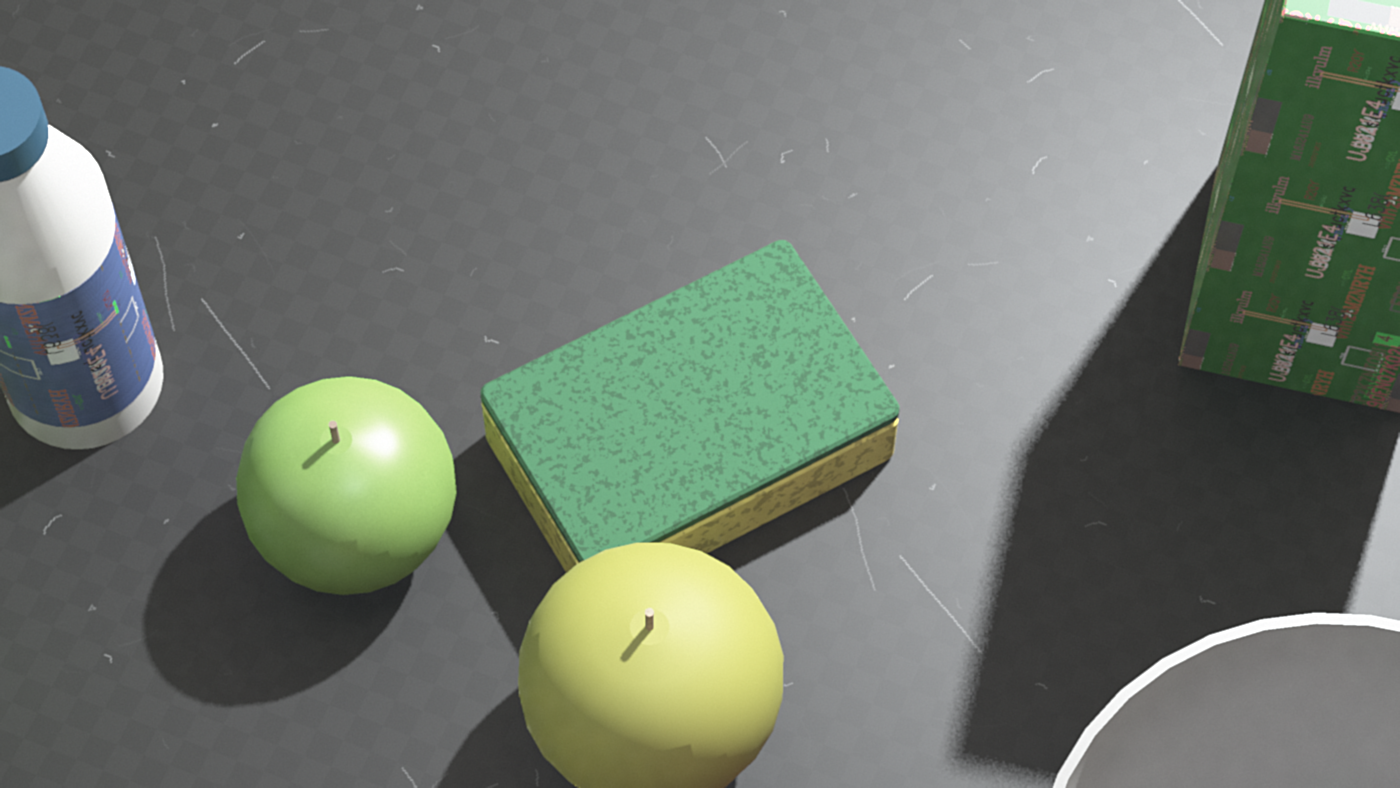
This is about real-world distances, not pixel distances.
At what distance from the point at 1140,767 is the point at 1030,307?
17.7 centimetres

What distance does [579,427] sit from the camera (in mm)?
936

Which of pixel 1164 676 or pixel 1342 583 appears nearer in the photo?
pixel 1164 676

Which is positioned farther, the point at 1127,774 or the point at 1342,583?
the point at 1342,583

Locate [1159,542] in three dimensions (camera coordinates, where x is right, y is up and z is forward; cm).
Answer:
(14.2, -4.6, 95.4)

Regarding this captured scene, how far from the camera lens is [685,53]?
40.85 inches

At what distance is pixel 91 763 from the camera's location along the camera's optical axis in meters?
0.919

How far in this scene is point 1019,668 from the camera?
0.934 meters

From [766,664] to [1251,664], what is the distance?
13.7cm

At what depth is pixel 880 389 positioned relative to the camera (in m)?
0.942

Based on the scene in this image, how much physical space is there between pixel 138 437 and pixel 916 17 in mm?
297

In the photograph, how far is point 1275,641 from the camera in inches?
34.05

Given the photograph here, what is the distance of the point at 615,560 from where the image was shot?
2.891 feet

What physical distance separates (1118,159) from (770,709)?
9.76 inches

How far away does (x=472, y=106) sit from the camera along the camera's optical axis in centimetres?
102.7

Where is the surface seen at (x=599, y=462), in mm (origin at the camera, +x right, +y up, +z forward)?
(-30, -21, 930)

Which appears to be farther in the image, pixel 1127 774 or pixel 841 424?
pixel 841 424

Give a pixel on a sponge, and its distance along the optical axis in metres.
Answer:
(692, 414), 0.938 metres
